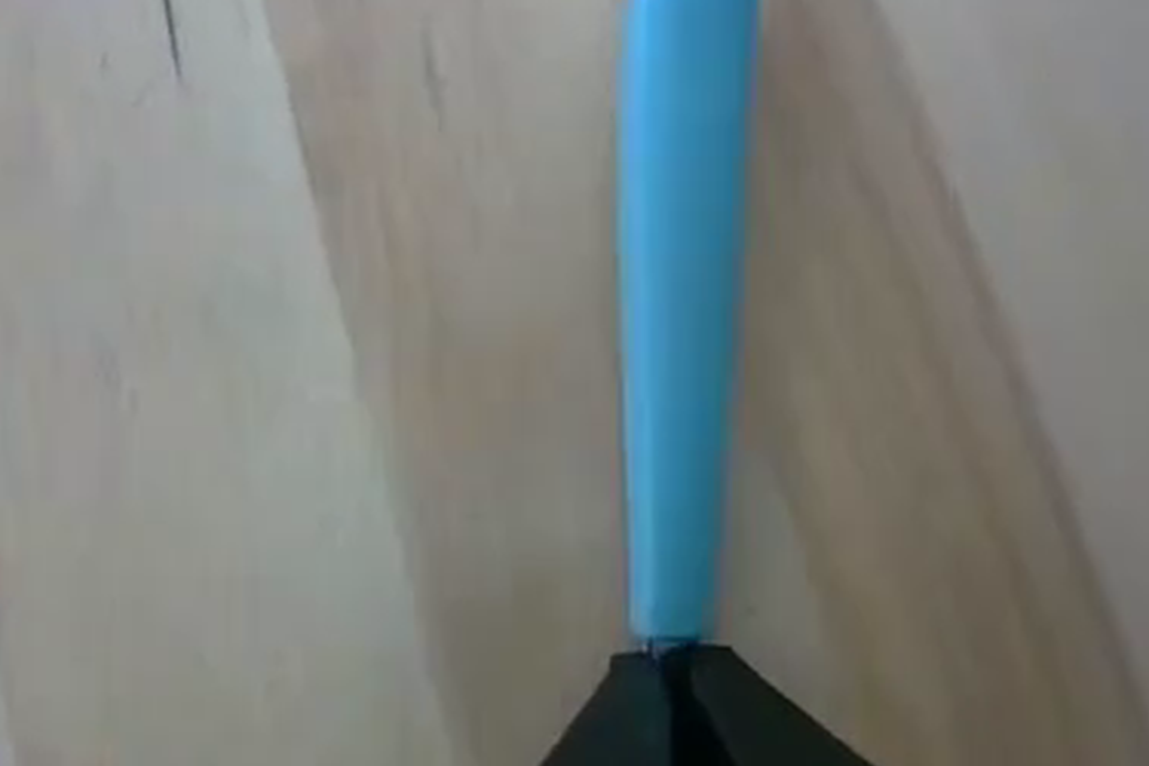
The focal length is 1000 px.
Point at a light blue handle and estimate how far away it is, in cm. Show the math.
Pixel: (706, 32)
Endpoints: (622, 295), (735, 302)
Size in the image = √((735 - 622)² + (302 - 295)²) = 113 px
Physical size ≈ 1.2 cm
Distance = focal length × physical size / size in the image = 1000 × 1.2 / 113 = 10.6 cm
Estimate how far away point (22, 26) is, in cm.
10.5
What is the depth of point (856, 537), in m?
0.102
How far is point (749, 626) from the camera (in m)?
0.101
